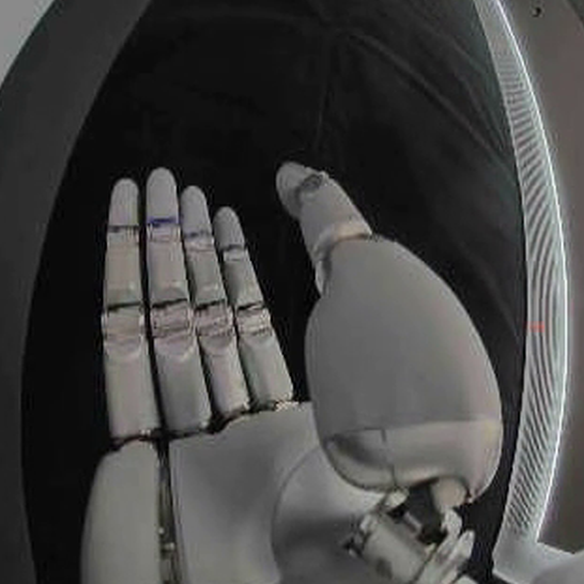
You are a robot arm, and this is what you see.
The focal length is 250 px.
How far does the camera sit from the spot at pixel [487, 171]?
Somewhere near 96.5 cm.
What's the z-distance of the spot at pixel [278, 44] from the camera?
Roughly 60.1 cm.
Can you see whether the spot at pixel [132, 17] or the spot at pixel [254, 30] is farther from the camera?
The spot at pixel [254, 30] is more distant.
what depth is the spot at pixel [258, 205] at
Approximately 56.1 cm.
